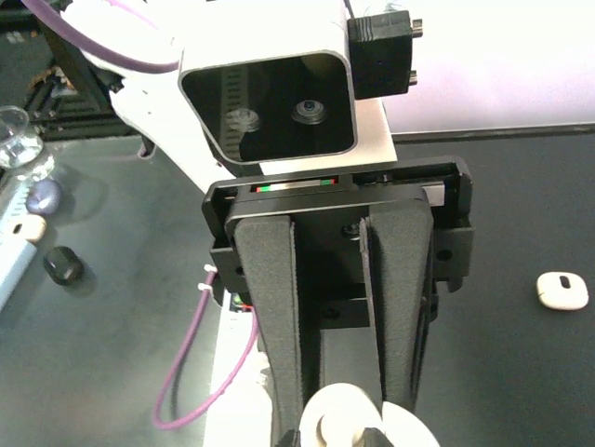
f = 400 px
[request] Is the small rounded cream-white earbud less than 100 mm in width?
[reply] Yes
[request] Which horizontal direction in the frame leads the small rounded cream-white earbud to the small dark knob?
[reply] left
